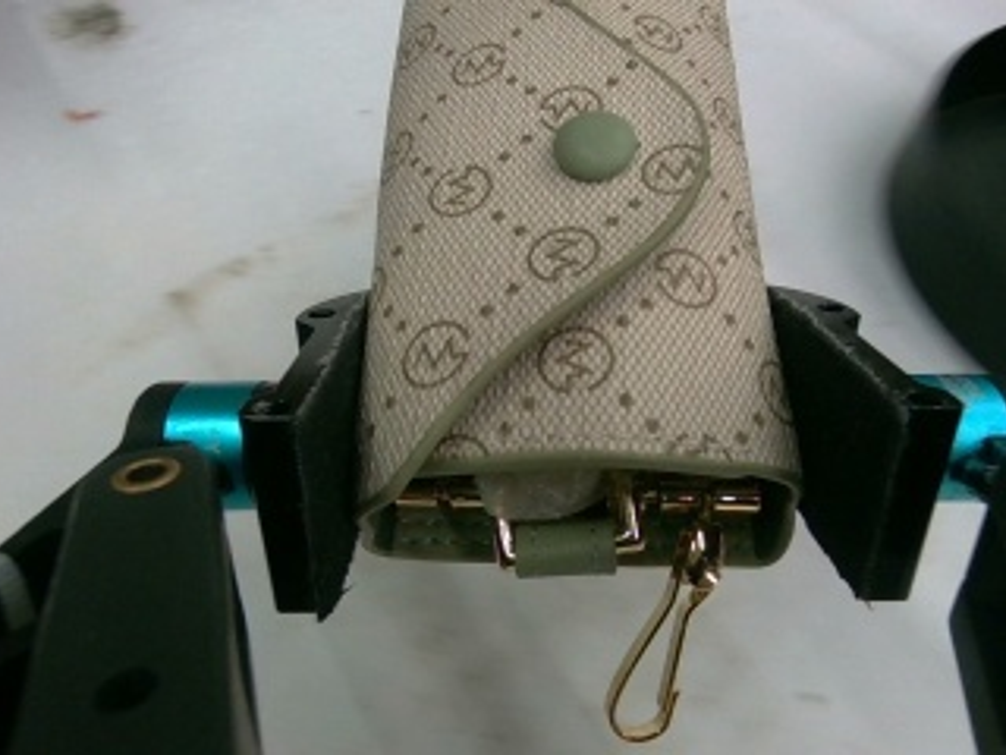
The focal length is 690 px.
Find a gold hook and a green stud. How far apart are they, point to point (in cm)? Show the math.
Gold hook: at (699, 558), depth ≈ 8.9 cm
Green stud: at (595, 143), depth ≈ 9.2 cm
Difference across the image ≈ 5.7 cm
Depth difference = 9.2 − 8.9 = 0.3 cm
Total distance = √(difference across the image² + depth difference²) = √(5.7² + 0.3²) = 5.7 cm
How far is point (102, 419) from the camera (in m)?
0.166
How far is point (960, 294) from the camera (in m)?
0.174
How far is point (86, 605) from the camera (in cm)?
5.4
